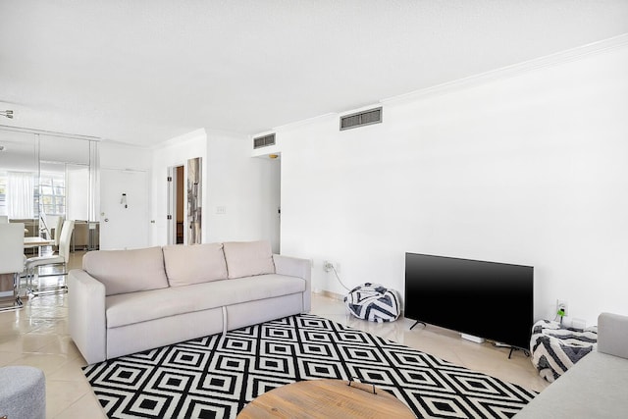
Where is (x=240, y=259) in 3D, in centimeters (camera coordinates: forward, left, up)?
(404, 82, -56)

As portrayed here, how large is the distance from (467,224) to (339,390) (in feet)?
7.85

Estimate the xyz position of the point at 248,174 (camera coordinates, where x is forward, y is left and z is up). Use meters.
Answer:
(6.42, 1.16, 0.63)

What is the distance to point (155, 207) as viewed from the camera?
7.69 meters

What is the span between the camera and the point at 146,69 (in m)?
3.35

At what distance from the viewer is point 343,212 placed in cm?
480

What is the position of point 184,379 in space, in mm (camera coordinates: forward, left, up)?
(2537, 904, -1189)

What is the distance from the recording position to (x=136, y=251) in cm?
348

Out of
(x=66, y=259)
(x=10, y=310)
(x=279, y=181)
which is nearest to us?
(x=10, y=310)

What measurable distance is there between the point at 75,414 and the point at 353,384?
165cm

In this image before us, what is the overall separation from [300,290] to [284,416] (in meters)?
2.52

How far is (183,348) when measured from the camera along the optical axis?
3.08 metres

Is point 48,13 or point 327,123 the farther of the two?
point 327,123

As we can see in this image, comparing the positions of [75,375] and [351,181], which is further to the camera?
[351,181]

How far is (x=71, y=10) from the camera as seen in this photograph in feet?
7.68

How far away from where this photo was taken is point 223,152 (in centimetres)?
610

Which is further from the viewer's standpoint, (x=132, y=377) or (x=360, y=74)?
(x=360, y=74)

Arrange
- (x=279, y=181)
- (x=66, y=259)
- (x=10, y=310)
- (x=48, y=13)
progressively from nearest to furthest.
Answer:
(x=48, y=13) → (x=10, y=310) → (x=66, y=259) → (x=279, y=181)

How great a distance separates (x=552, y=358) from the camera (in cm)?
249

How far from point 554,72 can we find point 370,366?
9.30ft

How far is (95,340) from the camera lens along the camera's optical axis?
2.72m

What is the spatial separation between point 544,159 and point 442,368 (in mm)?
1927

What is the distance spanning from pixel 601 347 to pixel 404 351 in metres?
1.40
